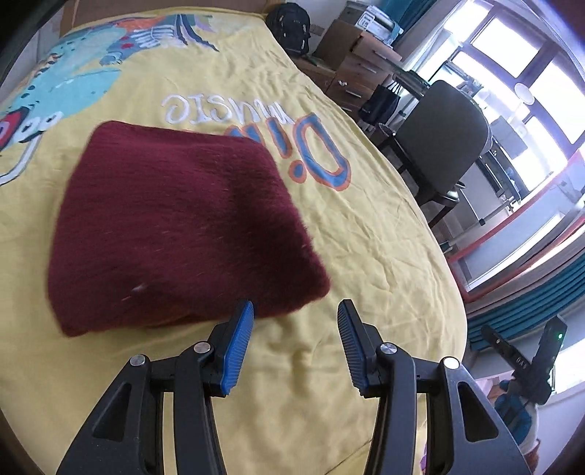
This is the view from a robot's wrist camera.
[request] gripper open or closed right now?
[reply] It's open
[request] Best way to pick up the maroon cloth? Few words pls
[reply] Pinch an edge or corner, then lift gently
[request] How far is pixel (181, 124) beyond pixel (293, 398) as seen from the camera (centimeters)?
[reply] 10.4 cm.
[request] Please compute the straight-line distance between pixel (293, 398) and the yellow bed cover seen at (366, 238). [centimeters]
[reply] 25.2 cm.
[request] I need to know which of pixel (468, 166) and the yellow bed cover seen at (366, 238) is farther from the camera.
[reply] Pixel (468, 166).
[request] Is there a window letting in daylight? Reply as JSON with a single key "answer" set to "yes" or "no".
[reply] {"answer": "yes"}
